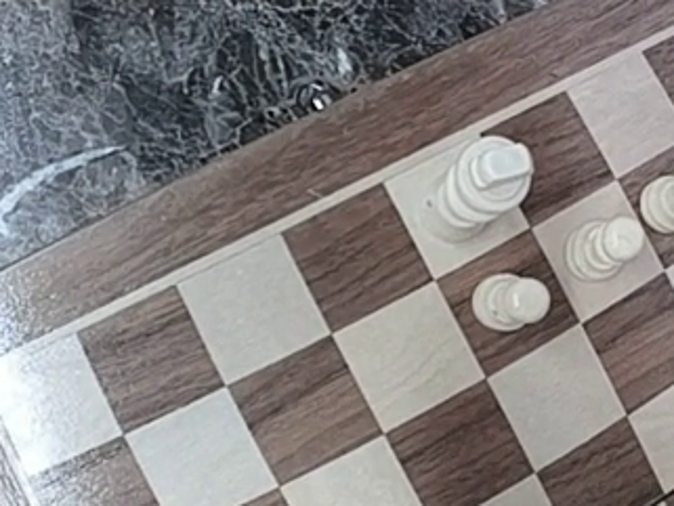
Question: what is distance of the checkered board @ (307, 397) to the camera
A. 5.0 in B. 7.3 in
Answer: B

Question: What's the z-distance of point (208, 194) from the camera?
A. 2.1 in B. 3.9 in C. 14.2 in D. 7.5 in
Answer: D

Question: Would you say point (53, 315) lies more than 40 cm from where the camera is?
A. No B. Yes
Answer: A

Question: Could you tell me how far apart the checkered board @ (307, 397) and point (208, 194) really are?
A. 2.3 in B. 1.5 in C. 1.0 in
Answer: A

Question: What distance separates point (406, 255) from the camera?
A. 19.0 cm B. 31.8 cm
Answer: A

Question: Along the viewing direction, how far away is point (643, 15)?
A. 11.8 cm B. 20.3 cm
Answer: B

